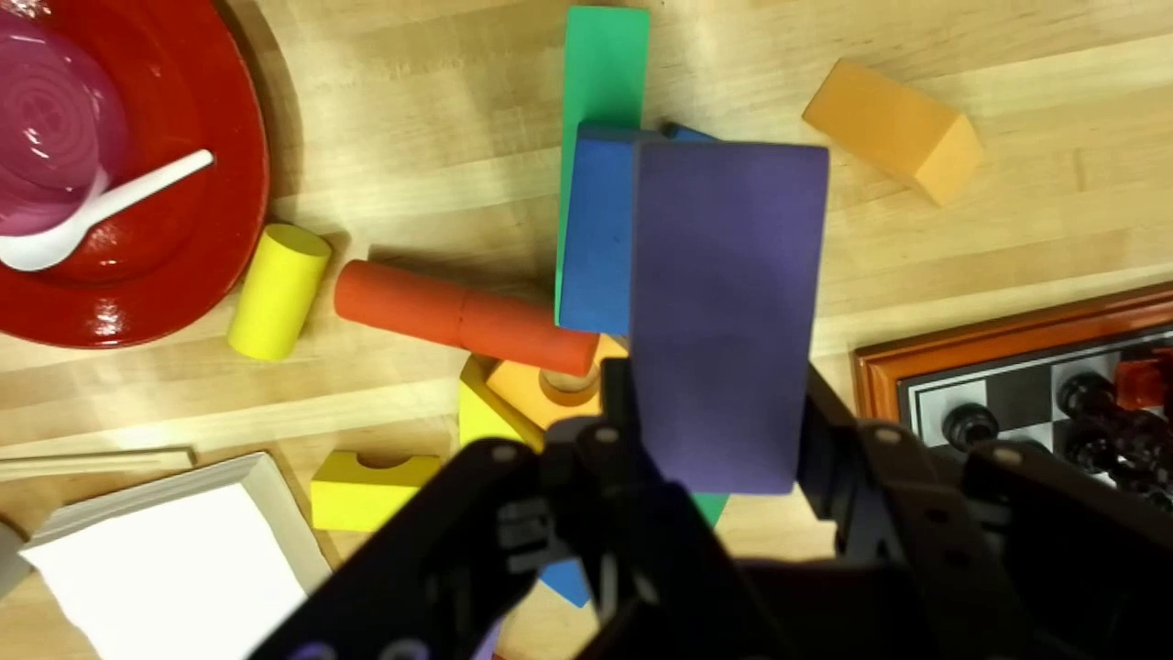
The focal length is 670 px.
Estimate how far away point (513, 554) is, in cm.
11.5
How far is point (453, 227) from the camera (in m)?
0.407
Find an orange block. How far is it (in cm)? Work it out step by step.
Position in the image: (877, 115)
Endpoints: (823, 84), (973, 172)
Size in the image = sqrt((973 - 823)^2 + (172 - 84)^2) = 174 px
Physical size ≈ 9.9 cm
Depth = focal length * physical size / size in the image = 670 * 9.9 / 174 = 38.1 cm
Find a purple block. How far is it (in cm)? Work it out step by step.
Position in the image: (730, 195)
Endpoints: (717, 491), (734, 143)
Size in the image = sqrt((734 - 717)^2 + (491 - 143)^2) = 348 px
Physical size ≈ 7.4 cm
Depth = focal length * physical size / size in the image = 670 * 7.4 / 348 = 14.2 cm
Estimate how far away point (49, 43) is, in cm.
36.0
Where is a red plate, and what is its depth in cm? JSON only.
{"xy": [152, 271], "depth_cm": 40.6}
